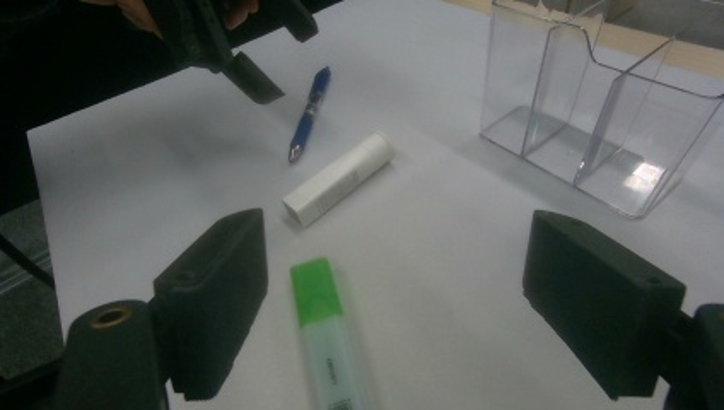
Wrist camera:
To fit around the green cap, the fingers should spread 2cm.
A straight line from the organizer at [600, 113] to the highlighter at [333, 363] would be 20cm long.
